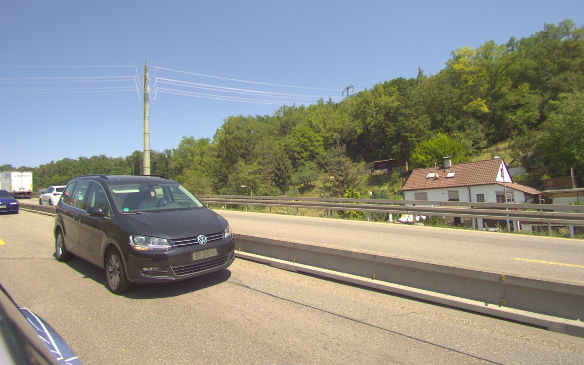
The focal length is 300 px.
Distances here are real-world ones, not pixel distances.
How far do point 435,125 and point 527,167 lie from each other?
23.1 m

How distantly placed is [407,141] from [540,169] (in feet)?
69.3

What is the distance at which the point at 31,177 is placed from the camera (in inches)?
1745

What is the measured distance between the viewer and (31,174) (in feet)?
145

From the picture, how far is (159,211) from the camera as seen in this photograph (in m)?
5.44

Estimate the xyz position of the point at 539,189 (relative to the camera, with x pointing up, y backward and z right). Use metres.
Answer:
(-0.94, -38.75, 32.18)

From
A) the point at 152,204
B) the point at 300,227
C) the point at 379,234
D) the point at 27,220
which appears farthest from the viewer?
the point at 27,220

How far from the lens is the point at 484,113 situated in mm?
59229

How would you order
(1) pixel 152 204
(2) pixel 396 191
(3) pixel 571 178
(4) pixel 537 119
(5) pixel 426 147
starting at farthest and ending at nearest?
(4) pixel 537 119, (2) pixel 396 191, (5) pixel 426 147, (3) pixel 571 178, (1) pixel 152 204

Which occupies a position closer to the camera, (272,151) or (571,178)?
(571,178)

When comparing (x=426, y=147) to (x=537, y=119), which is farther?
(x=537, y=119)

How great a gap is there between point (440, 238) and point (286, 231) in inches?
180

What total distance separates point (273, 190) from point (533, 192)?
4808 cm

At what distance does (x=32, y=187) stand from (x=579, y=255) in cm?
5762

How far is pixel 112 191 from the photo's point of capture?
5.89 m

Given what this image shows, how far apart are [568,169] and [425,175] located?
49.2ft

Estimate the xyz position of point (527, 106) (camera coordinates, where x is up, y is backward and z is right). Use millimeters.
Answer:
(13812, -57045, 45096)

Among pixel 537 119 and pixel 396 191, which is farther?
pixel 537 119

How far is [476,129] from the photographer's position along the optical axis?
189 ft

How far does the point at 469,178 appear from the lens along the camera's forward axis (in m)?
36.0

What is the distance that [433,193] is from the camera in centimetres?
3826

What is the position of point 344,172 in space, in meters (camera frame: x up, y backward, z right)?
(1.23, -41.24, 7.72)

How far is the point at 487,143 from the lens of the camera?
58.0 metres
